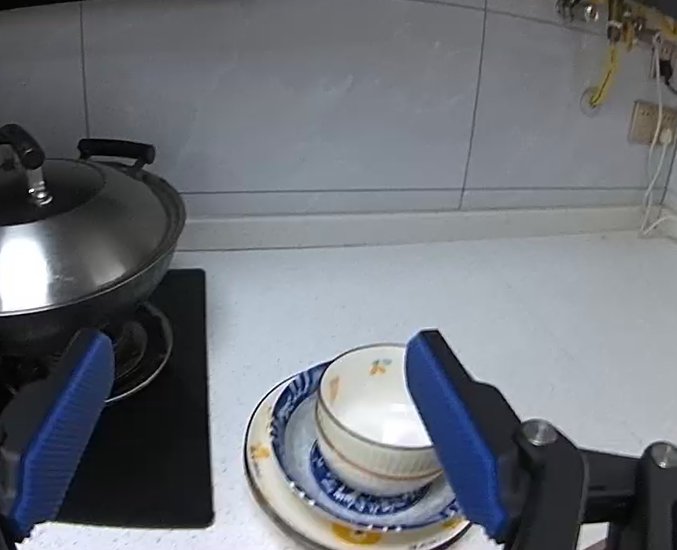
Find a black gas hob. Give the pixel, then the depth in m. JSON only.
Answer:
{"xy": [142, 431], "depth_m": 0.392}

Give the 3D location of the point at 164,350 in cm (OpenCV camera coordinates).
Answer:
(-17.9, 8.3, 48.2)

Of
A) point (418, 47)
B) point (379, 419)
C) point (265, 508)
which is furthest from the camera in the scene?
point (418, 47)

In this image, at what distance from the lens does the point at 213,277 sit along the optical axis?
2.053 feet

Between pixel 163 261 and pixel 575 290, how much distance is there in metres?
0.589

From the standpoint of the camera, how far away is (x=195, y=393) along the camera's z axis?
1.452 feet

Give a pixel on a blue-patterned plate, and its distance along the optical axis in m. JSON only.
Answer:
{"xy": [370, 502], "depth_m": 0.325}

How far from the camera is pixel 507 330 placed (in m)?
0.588

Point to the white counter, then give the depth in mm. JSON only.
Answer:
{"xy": [543, 305], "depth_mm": 639}

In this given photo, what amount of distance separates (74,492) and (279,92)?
0.528 m

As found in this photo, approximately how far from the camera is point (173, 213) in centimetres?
43.9

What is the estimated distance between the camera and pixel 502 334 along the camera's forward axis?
22.72 inches

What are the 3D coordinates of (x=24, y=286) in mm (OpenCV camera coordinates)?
(-229, 15, 303)

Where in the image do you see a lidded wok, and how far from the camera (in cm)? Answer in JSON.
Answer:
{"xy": [31, 250], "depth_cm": 31.6}

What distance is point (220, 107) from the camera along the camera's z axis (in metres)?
0.599

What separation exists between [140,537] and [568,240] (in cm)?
80.4

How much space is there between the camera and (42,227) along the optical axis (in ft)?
1.073

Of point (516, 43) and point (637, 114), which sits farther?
point (637, 114)

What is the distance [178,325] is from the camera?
526 mm

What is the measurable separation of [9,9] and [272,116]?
378 mm

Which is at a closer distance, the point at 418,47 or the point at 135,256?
the point at 135,256
